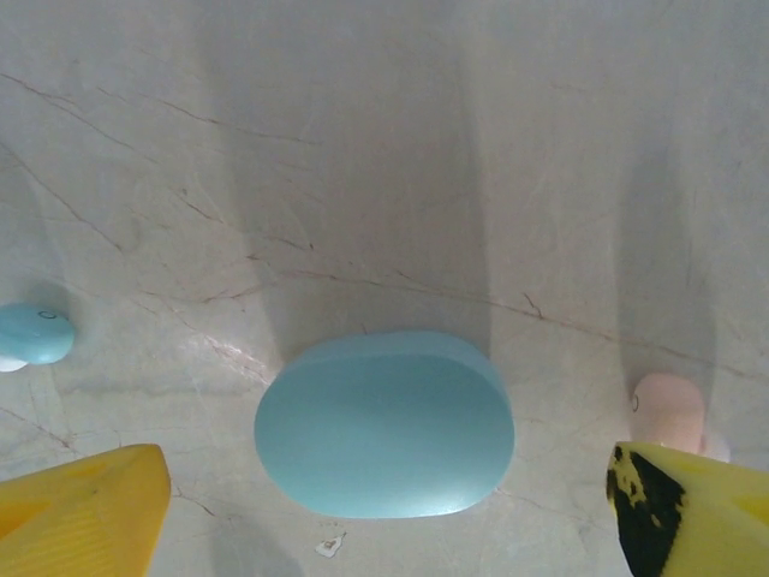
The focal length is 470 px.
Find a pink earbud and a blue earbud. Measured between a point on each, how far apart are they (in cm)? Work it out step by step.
Pink earbud: pixel (669, 412), depth ≈ 11.5 cm
Blue earbud: pixel (35, 333), depth ≈ 12.8 cm
Difference in the image plane ≈ 16.7 cm
Depth difference = 12.8 − 11.5 = 1.3 cm
Distance = √(difference in the image plane² + depth difference²) = √(16.7² + 1.3²) = 16.8 cm
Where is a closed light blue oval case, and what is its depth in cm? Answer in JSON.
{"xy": [385, 423], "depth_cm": 10.3}
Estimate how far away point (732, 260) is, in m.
0.11
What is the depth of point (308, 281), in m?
0.12
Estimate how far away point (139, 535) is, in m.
0.08
